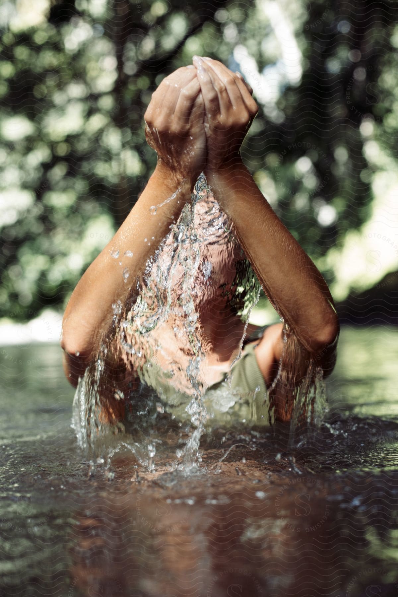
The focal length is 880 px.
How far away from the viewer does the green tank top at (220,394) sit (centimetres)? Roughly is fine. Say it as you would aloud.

one hundred thirty-one centimetres

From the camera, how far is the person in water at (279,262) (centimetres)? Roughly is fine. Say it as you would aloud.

one hundred nine centimetres

